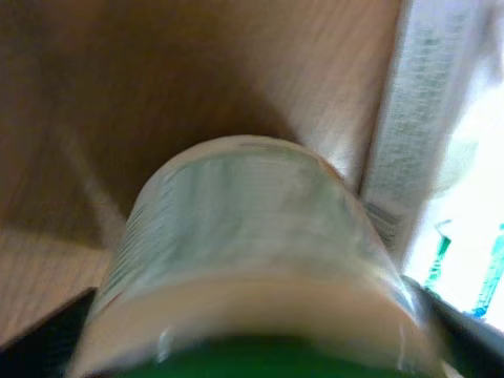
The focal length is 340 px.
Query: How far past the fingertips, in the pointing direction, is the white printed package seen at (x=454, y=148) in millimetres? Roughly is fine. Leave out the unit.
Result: 15
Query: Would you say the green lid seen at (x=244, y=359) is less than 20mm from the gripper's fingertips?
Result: No.
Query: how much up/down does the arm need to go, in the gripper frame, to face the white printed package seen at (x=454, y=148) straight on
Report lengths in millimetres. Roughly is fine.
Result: up 43
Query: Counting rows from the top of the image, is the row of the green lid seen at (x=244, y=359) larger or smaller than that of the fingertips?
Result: Larger.
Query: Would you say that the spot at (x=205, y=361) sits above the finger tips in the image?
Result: No.
